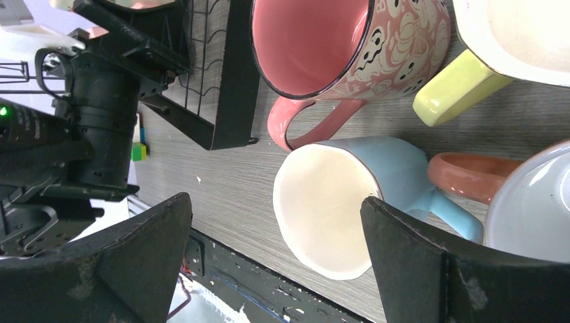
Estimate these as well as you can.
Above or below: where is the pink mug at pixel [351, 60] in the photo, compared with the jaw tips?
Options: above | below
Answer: above
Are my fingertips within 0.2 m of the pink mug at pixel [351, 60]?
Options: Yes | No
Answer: Yes
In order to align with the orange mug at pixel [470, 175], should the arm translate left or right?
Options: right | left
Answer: right
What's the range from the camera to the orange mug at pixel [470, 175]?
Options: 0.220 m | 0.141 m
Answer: 0.141 m
